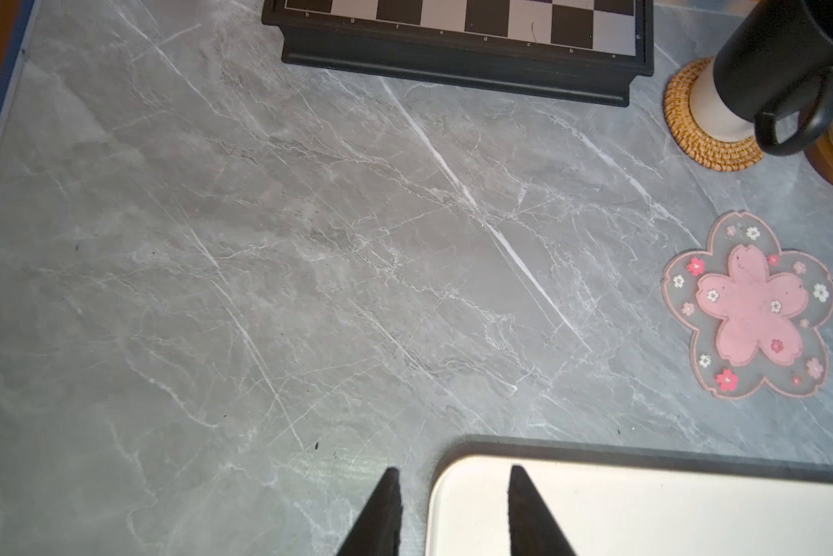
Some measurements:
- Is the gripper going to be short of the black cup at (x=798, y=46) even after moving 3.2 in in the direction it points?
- yes
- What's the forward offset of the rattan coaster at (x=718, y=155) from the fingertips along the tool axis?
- The along-axis distance from the fingertips to the rattan coaster at (x=718, y=155) works out to 26.2 cm.
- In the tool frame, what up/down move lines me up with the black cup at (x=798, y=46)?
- The up/down move of the end effector in its own frame that lines it up with the black cup at (x=798, y=46) is 12.4 cm up.
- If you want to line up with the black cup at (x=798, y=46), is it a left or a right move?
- Relative to the gripper, the black cup at (x=798, y=46) is on the right.
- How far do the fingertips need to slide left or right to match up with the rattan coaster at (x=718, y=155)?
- Lining my fingers up with the rattan coaster at (x=718, y=155) takes a sideways move of 24.4 cm to the right.
